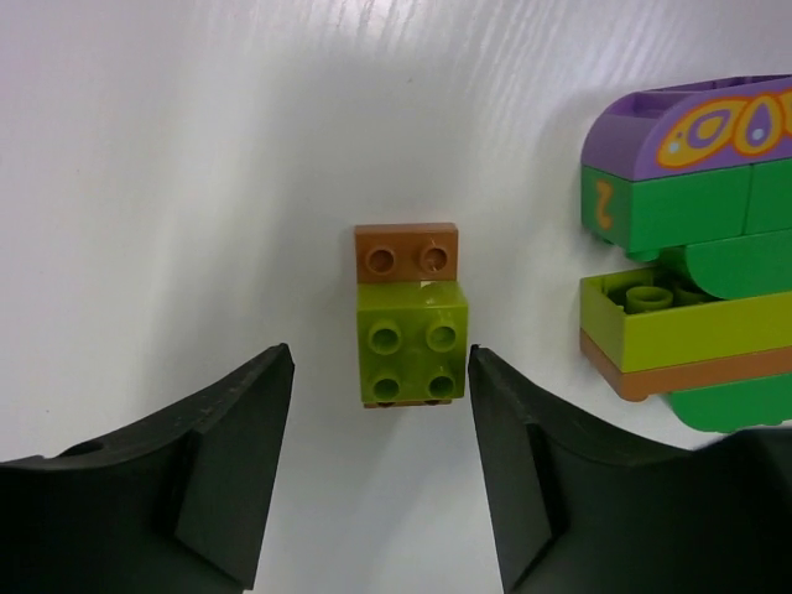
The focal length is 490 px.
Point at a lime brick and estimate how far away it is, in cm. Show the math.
Pixel: (411, 322)
Opposite edges: (410, 282), (415, 400)
Apparent size = √((415 − 410)² + (400 − 282)²) = 118 px
Physical size ≈ 3.5 cm
Depth = focal length × physical size / apparent size = 490 × 3.5 / 118 = 14.5 cm
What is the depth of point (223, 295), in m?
0.157
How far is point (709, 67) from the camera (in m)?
0.139
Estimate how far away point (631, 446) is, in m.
0.072
